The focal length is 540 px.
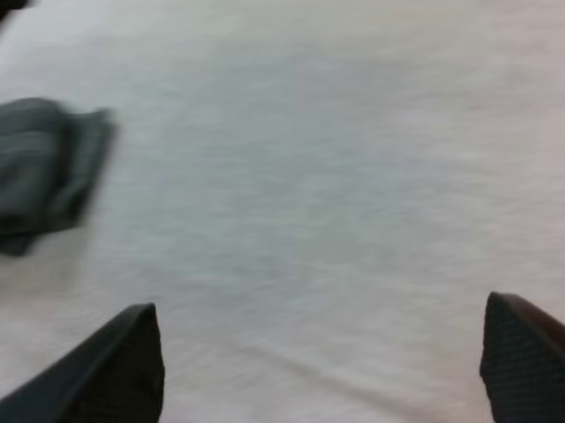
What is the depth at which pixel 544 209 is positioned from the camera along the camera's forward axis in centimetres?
43.5

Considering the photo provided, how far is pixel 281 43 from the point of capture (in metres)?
0.600

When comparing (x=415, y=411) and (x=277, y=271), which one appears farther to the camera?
(x=277, y=271)

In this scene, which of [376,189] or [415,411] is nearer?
[415,411]

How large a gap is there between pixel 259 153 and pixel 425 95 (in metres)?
0.169

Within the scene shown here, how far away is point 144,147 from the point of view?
586 millimetres

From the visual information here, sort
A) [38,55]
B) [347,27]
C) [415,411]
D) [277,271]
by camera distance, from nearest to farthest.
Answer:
[415,411] → [277,271] → [347,27] → [38,55]

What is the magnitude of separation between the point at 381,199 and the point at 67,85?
42.8 cm

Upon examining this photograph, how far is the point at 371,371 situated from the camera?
415mm

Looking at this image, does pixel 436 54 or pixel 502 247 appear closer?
pixel 502 247

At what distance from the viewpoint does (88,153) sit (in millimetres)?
564

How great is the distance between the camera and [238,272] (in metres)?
0.485

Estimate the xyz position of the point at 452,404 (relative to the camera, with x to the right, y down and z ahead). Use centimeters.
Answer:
(11.8, 13.3, 39.1)

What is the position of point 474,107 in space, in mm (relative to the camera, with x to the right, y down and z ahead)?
(169, -103, 493)

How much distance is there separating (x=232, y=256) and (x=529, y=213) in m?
0.255

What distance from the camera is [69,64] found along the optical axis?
0.685 meters

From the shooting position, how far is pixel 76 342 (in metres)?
0.496

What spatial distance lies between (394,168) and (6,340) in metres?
0.400

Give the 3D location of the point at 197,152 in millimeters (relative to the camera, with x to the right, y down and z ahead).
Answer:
(-96, -70, 563)

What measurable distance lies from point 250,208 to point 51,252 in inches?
8.36

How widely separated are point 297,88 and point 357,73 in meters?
0.065

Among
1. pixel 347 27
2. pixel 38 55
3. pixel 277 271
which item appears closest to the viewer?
pixel 277 271

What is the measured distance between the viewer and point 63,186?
548 millimetres
